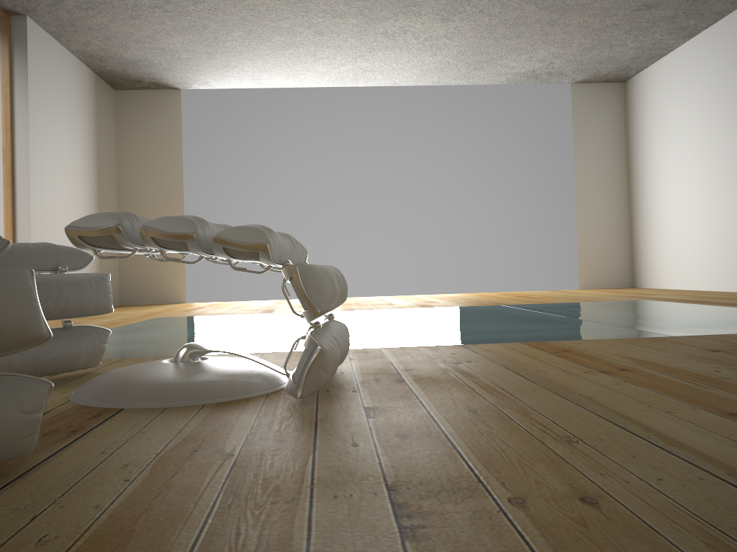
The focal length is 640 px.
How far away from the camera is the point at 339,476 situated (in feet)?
2.84

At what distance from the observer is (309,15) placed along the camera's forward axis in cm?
534

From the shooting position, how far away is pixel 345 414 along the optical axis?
1.24 metres

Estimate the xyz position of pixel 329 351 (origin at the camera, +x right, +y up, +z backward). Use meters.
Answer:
(-0.08, -0.21, -1.38)

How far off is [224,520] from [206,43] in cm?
582

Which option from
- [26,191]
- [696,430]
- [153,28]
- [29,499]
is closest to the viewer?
[29,499]

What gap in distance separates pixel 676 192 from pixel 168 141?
5524 mm

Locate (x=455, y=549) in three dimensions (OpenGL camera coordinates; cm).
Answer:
(9, -29, -63)

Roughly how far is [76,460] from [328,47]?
563 centimetres

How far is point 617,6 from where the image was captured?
5372 mm

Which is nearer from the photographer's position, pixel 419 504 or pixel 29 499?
pixel 419 504

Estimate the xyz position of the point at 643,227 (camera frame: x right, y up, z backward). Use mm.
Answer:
(3130, 335, -7252)

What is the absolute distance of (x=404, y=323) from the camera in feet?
11.2

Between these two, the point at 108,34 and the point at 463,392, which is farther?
the point at 108,34

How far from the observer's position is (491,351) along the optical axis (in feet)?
6.99

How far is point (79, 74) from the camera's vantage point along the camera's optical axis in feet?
20.4

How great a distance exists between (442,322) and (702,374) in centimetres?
186

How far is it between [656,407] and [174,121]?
272 inches

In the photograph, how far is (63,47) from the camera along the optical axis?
5863 mm

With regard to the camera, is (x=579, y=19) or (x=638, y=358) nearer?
(x=638, y=358)

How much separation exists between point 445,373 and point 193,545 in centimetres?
111

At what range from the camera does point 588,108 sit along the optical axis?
298 inches

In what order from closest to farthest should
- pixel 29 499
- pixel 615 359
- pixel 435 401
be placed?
pixel 29 499
pixel 435 401
pixel 615 359
